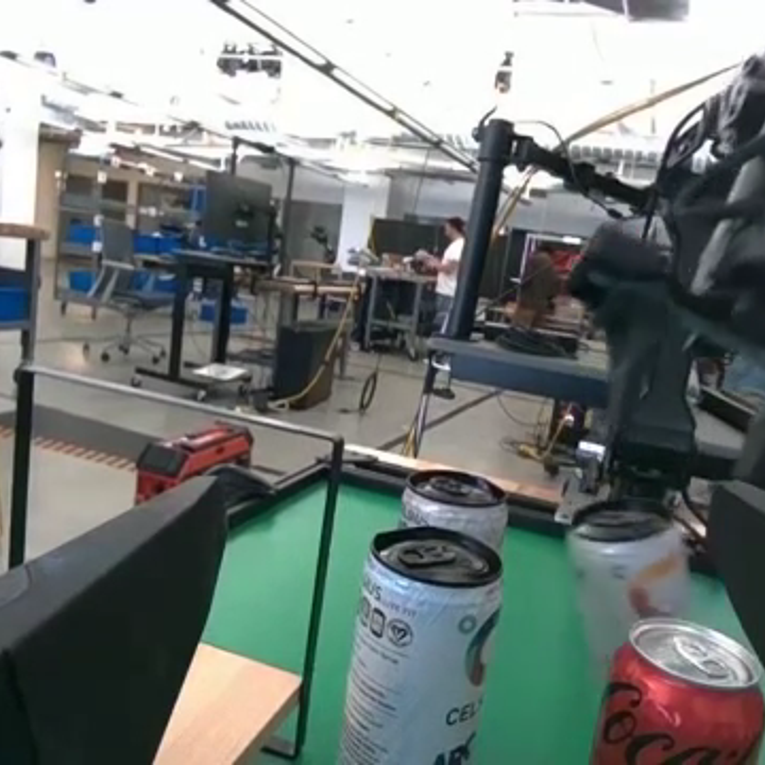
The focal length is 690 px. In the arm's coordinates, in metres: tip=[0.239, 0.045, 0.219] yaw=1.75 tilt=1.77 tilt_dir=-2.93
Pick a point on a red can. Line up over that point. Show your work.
Red can: at (683, 708)
Spot straight below the gripper: below the image
Offset right in the image ≈ 0.120 m
Offset up in the image ≈ 0.149 m
Image right, in the arm's axes = (cos(yaw), sin(yaw)) = (cos(1.75), sin(1.75)) = (-0.178, 0.984)
Image up, in the arm's axes = (-sin(yaw), cos(yaw)) = (-0.984, -0.178)
Move = offset right × image right + offset up × image up = 0.120 × (-0.178, 0.984) + 0.149 × (-0.984, -0.178) = (-0.168, 0.092) m
New position = tip + move = (0.239, 0.045) + (-0.168, 0.092) = (0.071, 0.137) m
Length of the move = √((-0.168)² + 0.092²) = 0.192 m
Lined up before moving (within 0.02 m)? 0.192 ≥ 0.02, so no
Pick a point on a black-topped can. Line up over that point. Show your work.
Black-topped can: at (428, 615)
Spot straight below the gripper: below the image
Offset right in the image ≈ 0.011 m
Offset up in the image ≈ 0.133 m
Image right, in the arm's axes = (cos(yaw), sin(yaw)) = (cos(1.75), sin(1.75)) = (-0.178, 0.984)
Image up, in the arm's axes = (-sin(yaw), cos(yaw)) = (-0.984, -0.178)
Move = offset right × image right + offset up × image up = 0.011 × (-0.178, 0.984) + 0.133 × (-0.984, -0.178) = (-0.133, -0.013) m
New position = tip + move = (0.239, 0.045) + (-0.133, -0.013) = (0.106, 0.032) m
Length of the move = √((-0.133)² + (-0.013)²) = 0.134 m
Lined up before moving (within 0.02 m)? 0.134 ≥ 0.02, so no
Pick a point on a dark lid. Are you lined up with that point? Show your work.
Dark lid: at (436, 555)
Spot straight below the gripper: below the image
Offset right in the image ≈ 0.013 m
Offset up in the image ≈ 0.159 m
Image right, in the arm's axes = (cos(yaw), sin(yaw)) = (cos(1.75), sin(1.75)) = (-0.178, 0.984)
Image up, in the arm's axes = (-sin(yaw), cos(yaw)) = (-0.984, -0.178)
Move = offset right × image right + offset up × image up = 0.013 × (-0.178, 0.984) + 0.159 × (-0.984, -0.178) = (-0.159, -0.016) m
New position = tip + move = (0.239, 0.045) + (-0.159, -0.016) = (0.080, 0.029) m
Length of the move = √((-0.159)² + (-0.016)²) = 0.160 m
Lined up (within 0.02 m)? 0.160 ≥ 0.02, so no
